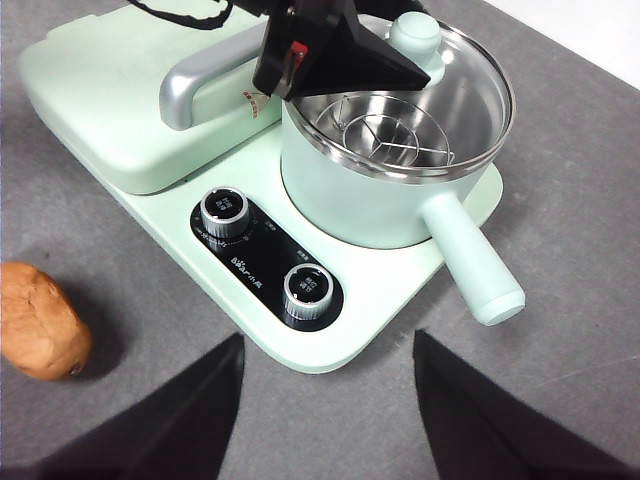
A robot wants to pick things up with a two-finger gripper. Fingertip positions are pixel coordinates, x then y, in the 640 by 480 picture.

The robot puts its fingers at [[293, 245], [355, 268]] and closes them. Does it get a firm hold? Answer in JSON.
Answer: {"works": false, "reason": "misses"}

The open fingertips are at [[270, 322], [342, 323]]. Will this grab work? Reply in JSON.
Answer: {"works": false, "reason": "slips"}

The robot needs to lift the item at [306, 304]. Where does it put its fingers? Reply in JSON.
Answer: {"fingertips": [[267, 287], [345, 305]]}

